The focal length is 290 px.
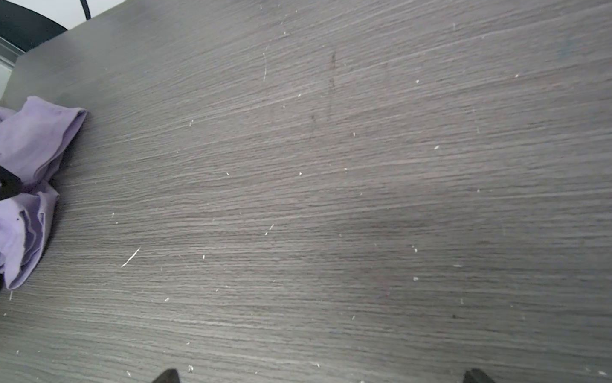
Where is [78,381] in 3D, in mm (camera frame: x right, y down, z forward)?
(-184, 145, 233)

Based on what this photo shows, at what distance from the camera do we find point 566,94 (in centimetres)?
14.5

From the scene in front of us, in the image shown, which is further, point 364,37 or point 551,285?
point 364,37

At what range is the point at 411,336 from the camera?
0.137 m

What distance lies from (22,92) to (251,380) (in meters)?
0.595

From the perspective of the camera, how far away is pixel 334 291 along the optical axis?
163mm

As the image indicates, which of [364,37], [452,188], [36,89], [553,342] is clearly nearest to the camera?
[553,342]

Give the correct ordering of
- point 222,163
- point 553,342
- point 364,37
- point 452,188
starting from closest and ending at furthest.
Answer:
point 553,342, point 452,188, point 364,37, point 222,163

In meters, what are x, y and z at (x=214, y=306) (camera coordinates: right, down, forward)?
(-0.063, 0.075, 0.198)

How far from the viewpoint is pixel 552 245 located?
124mm

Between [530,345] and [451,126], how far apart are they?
0.368ft

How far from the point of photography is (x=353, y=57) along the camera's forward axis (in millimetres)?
219

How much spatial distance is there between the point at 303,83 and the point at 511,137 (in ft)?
0.486

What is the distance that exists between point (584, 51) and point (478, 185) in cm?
8.6

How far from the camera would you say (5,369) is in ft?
0.931

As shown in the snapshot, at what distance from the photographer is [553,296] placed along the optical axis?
11.8cm

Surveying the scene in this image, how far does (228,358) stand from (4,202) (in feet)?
0.946

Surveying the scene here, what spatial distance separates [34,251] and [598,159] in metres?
0.469

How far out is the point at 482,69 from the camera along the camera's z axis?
6.73 inches

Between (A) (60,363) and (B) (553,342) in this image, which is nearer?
(B) (553,342)

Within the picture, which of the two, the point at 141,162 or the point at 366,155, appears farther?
the point at 141,162

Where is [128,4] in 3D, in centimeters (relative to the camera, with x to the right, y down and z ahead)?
(-24.0, -23.6, 43.2)

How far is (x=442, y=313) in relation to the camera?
0.135 meters
